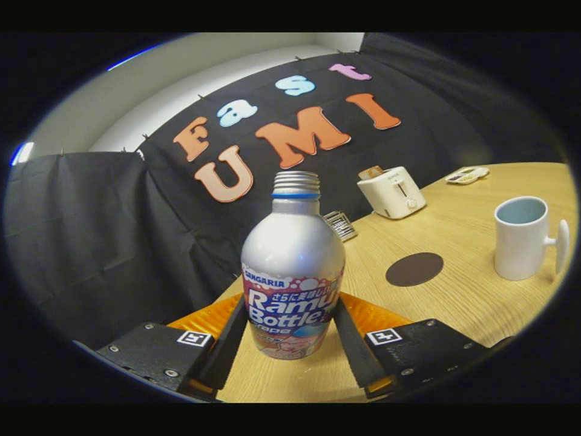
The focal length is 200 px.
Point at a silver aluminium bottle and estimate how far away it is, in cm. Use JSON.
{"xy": [293, 258], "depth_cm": 10.2}
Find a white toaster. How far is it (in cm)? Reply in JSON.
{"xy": [390, 189], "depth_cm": 51.3}
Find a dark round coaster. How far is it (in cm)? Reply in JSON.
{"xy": [420, 265], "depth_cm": 29.8}
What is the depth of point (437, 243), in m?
0.316
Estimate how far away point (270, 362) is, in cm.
27.1
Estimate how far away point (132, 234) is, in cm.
81.4
